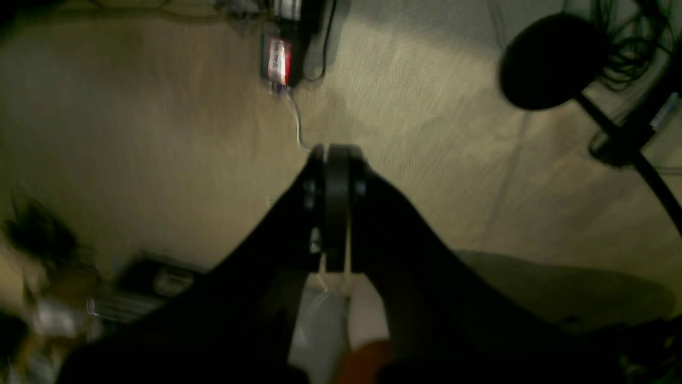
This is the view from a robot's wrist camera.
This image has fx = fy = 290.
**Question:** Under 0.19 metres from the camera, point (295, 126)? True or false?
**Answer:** False.

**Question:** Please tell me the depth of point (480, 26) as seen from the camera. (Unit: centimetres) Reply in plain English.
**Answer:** Point (480, 26) is at a depth of 23.7 centimetres.

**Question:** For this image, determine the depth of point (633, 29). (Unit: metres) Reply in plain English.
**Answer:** Relative to the camera, point (633, 29) sits at a depth of 0.223 metres.

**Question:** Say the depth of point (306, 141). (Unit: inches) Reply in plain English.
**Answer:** Point (306, 141) is at a depth of 12.7 inches.

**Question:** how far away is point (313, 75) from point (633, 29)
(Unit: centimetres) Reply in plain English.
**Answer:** A string stretched from point (633, 29) to point (313, 75) would measure 26.1 centimetres.

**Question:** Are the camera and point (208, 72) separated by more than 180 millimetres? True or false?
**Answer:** True.

